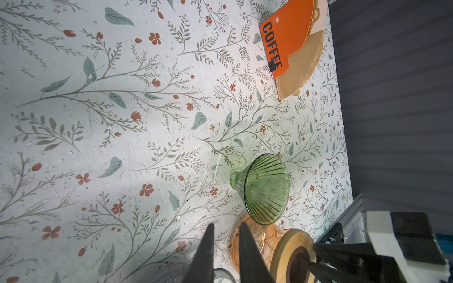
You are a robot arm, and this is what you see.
To grasp the tan paper coffee filter near (304, 59), what opening width is needed? Report lengths in mm. Format: JSON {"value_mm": 54}
Checking: how far is the tan paper coffee filter near (304, 59) from my camera right now? Report lengths in mm. Format: JSON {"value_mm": 305}
